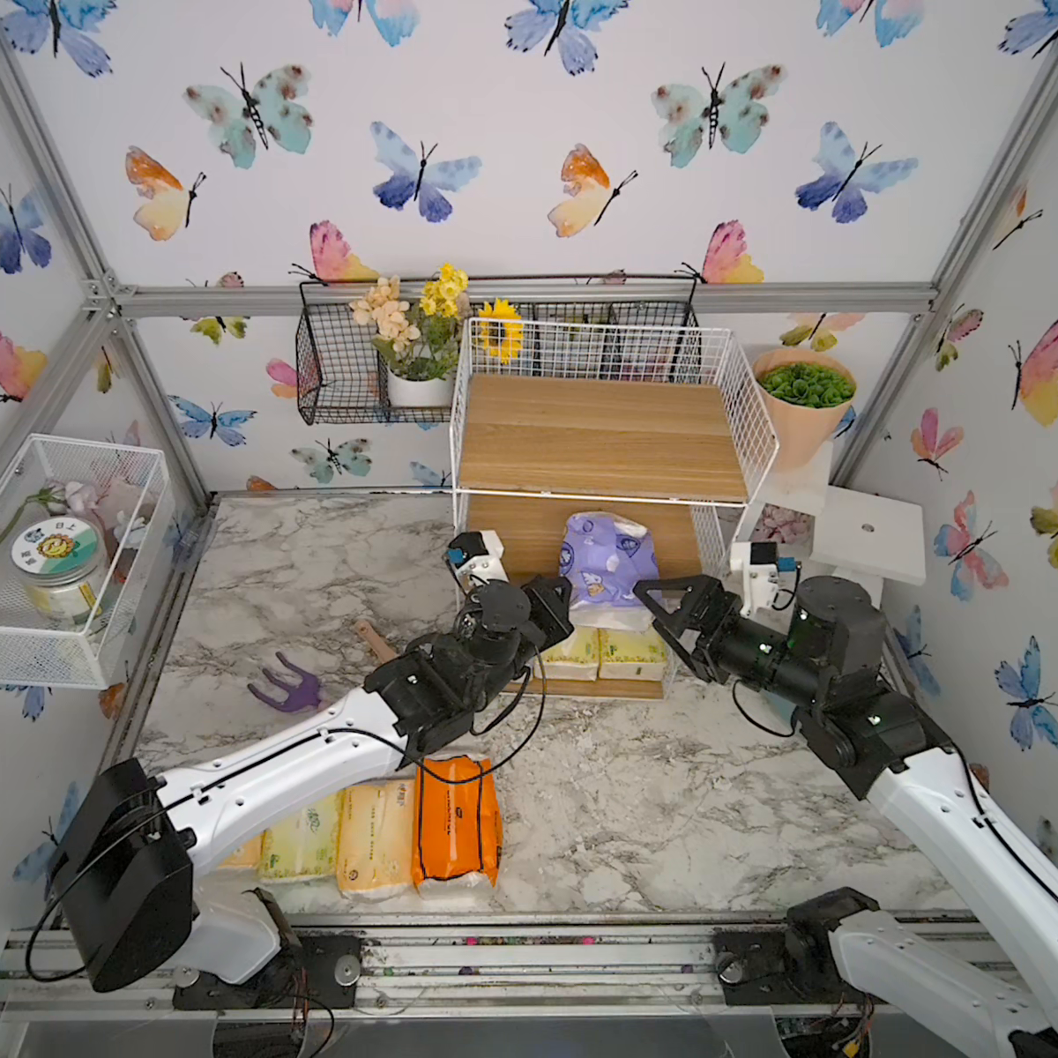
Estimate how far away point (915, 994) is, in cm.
55.0
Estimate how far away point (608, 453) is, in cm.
70.3
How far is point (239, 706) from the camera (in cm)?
97.3
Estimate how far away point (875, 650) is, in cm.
54.6
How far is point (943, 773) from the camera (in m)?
0.504
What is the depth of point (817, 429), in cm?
87.2
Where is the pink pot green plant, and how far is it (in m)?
(809, 400), 0.851 m
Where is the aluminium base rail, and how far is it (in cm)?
(508, 967), 76.2 cm
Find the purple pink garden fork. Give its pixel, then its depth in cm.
(297, 697), 97.1 cm
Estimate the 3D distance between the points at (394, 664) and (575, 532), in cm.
29.5
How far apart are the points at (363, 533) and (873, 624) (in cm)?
83.6
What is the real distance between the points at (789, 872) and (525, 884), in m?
0.329
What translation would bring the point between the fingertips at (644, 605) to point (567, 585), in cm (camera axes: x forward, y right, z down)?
2.6, -8.1, -2.0
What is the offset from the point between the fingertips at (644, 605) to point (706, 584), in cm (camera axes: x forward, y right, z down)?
-8.8, 3.8, -2.6
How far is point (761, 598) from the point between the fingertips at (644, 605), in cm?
11.8
